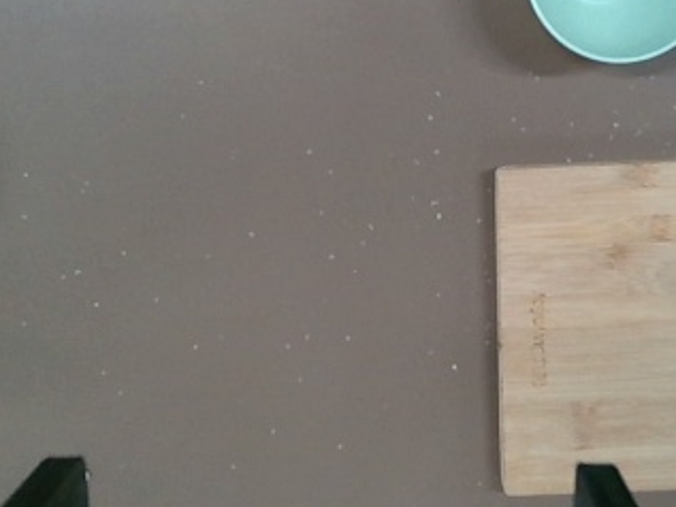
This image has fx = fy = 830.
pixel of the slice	not in view
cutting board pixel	<666, 331>
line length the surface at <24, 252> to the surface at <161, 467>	186 mm
